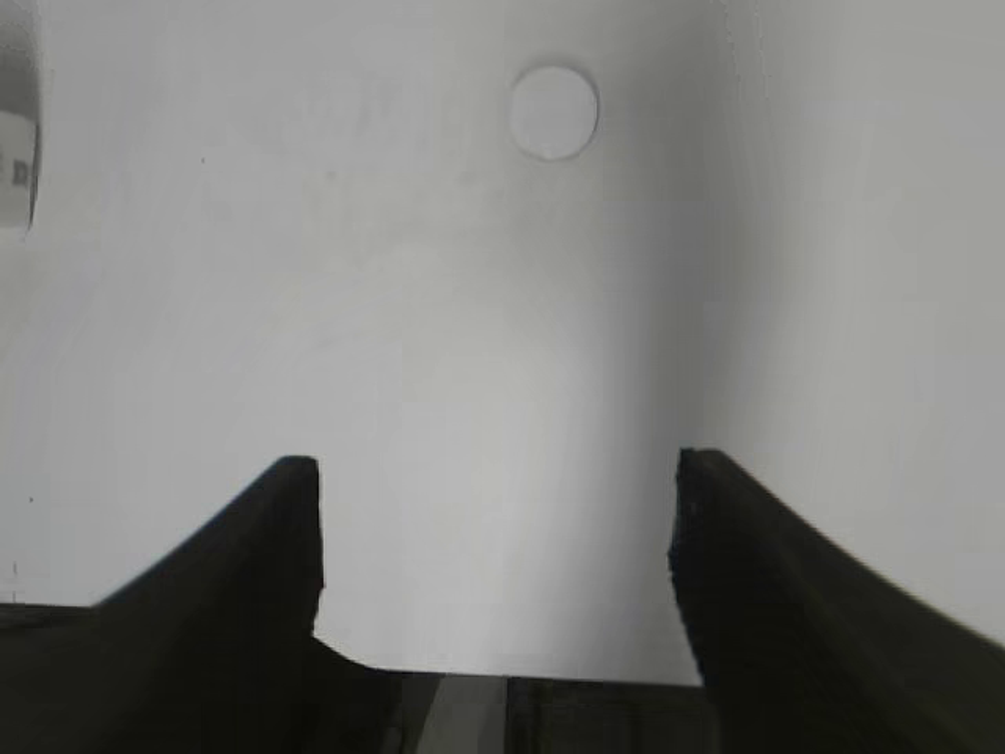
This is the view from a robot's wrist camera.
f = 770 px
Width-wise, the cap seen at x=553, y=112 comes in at 3.9 centimetres.
